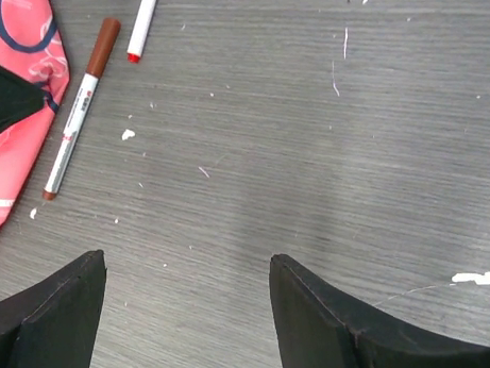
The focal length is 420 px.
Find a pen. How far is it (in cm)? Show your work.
Position in the image: (108, 31)
Edges: (45, 199), (113, 19)
Span in the image = √((113 − 45)² + (199 − 19)²) = 192 px
True span ≈ 14.2 cm
Depth = focal length × true span ÷ span in the image = 420 × 14.2 ÷ 192 = 31.1 cm
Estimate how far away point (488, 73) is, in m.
0.214
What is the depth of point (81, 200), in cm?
31.8
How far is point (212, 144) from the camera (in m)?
0.275
